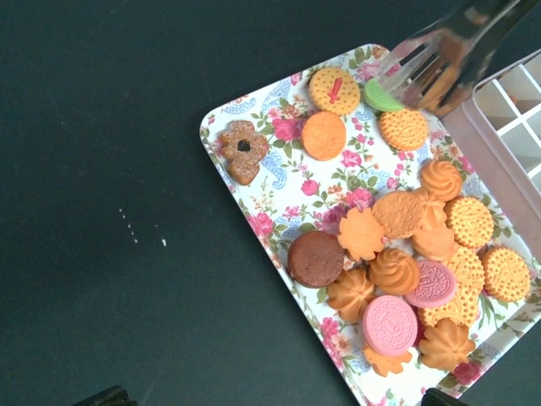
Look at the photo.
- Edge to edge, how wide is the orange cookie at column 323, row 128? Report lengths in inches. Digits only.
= 1.6
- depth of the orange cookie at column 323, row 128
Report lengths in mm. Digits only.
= 322
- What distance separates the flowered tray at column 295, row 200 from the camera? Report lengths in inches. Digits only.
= 12.2
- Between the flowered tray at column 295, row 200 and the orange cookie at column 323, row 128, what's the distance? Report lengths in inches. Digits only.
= 2.7
